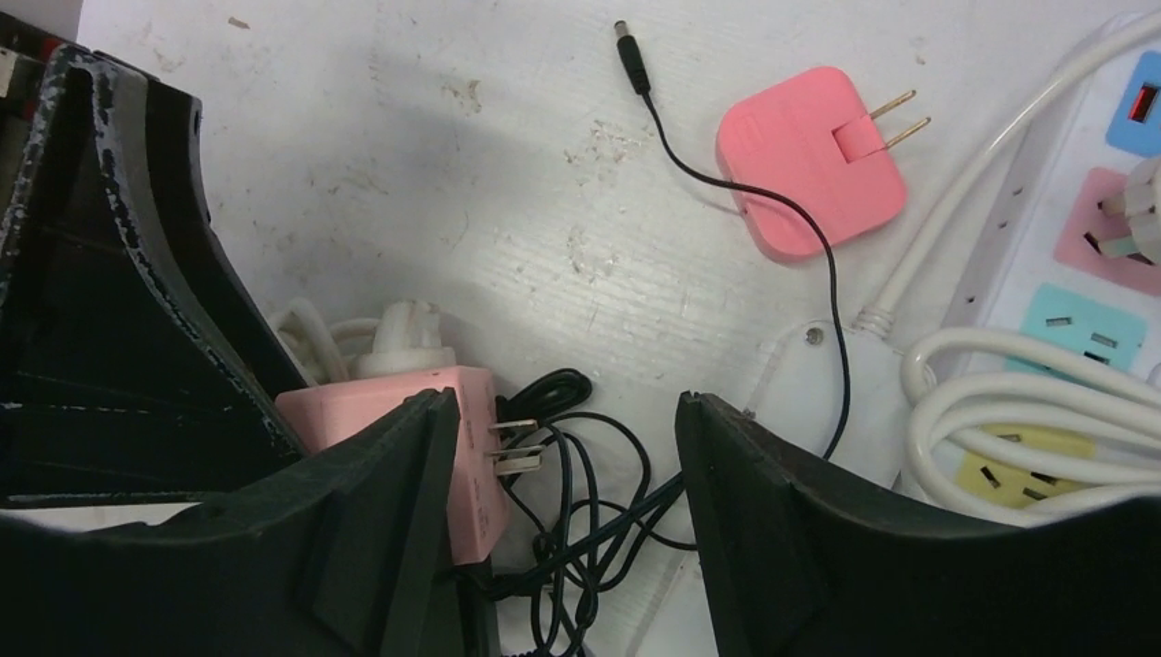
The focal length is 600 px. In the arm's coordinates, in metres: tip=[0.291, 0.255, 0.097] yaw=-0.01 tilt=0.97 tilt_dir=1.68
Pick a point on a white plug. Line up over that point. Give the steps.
White plug: pixel (1130, 204)
Going straight down, the gripper lands at: (607, 391)
Offset right in the picture ≈ 0.166 m
Offset up in the picture ≈ 0.058 m
Picture right, in the arm's axes = (cos(yaw), sin(yaw)) = (cos(-0.01), sin(-0.01)) = (1.000, -0.010)
Picture up, in the arm's axes = (-sin(yaw), cos(yaw)) = (0.010, 1.000)
Move = offset right × picture right + offset up × picture up = 0.166 × (1.000, -0.010) + 0.058 × (0.010, 1.000) = (0.167, 0.056) m
Goal = tip + move = (0.291, 0.255) + (0.167, 0.056) = (0.458, 0.311) m
Length of the move = √(0.167² + 0.056²) = 0.176 m
Lined up before the move (within 0.02 m)? 0.176 ≥ 0.02, so no
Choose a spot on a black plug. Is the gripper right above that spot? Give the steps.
Black plug: pixel (626, 44)
Going straight down, the gripper lands at: (607, 391)
Offset right in the picture ≈ 0.011 m
Offset up in the picture ≈ 0.142 m
Picture right, in the arm's axes = (cos(yaw), sin(yaw)) = (cos(-0.01), sin(-0.01)) = (1.000, -0.010)
Picture up, in the arm's axes = (-sin(yaw), cos(yaw)) = (0.010, 1.000)
Move = offset right × picture right + offset up × picture up = 0.011 × (1.000, -0.010) + 0.142 × (0.010, 1.000) = (0.012, 0.142) m
Goal = tip + move = (0.291, 0.255) + (0.012, 0.142) = (0.303, 0.397) m
Length of the move = √(0.012² + 0.142²) = 0.143 m
Lined up (within 0.02 m)? 0.143 ≥ 0.02, so no
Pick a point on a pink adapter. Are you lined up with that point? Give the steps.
Pink adapter: pixel (804, 149)
Going straight down, the gripper lands at: (607, 391)
Offset right in the picture ≈ 0.077 m
Offset up in the picture ≈ 0.090 m
Picture right, in the arm's axes = (cos(yaw), sin(yaw)) = (cos(-0.01), sin(-0.01)) = (1.000, -0.010)
Picture up, in the arm's axes = (-sin(yaw), cos(yaw)) = (0.010, 1.000)
Move = offset right × picture right + offset up × picture up = 0.077 × (1.000, -0.010) + 0.090 × (0.010, 1.000) = (0.078, 0.089) m
Goal = tip + move = (0.291, 0.255) + (0.078, 0.089) = (0.369, 0.344) m
Length of the move = √(0.078² + 0.089²) = 0.118 m
Lined up (within 0.02 m)? 0.118 ≥ 0.02, so no
